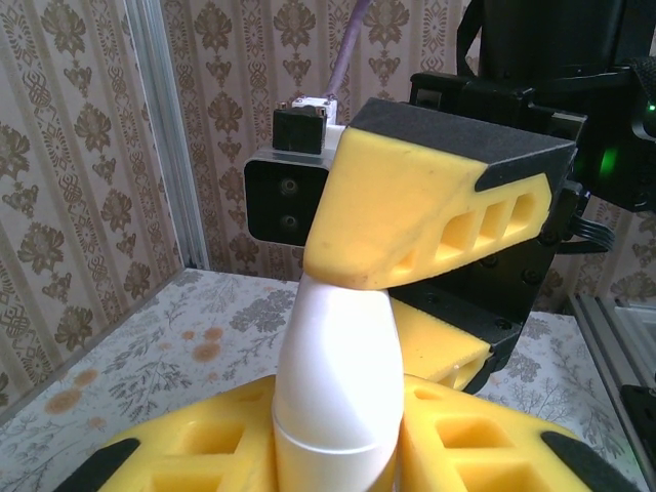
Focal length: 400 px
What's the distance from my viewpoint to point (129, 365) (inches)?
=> around 22.0 in
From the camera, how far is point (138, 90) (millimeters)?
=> around 683 mm
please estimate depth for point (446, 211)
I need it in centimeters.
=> around 7.7 cm
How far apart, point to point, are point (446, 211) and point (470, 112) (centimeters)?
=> around 7.2 cm
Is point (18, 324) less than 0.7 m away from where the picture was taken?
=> yes
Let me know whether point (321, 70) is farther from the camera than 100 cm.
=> no
